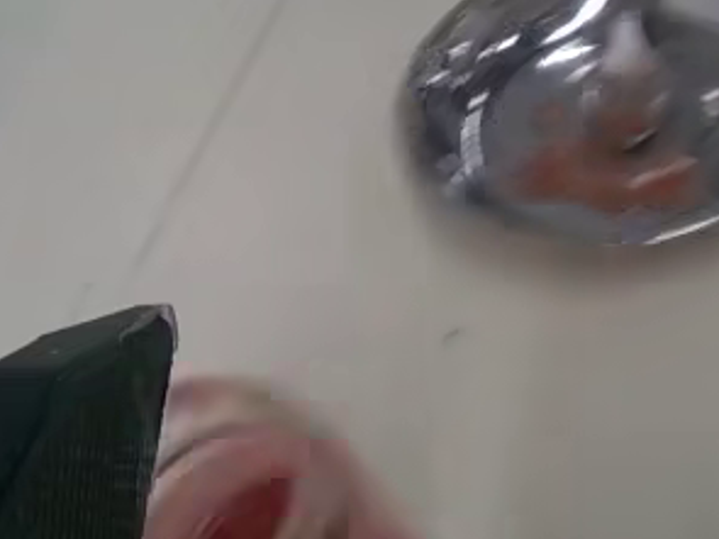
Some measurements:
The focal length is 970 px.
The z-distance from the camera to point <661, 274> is 26.8 centimeters.
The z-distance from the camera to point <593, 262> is 27.9 centimeters.
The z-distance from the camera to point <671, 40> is 31.0 centimeters.
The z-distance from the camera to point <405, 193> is 32.4 centimeters.
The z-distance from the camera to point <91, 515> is 8.1 centimeters.
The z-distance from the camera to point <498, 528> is 24.1 centimeters.
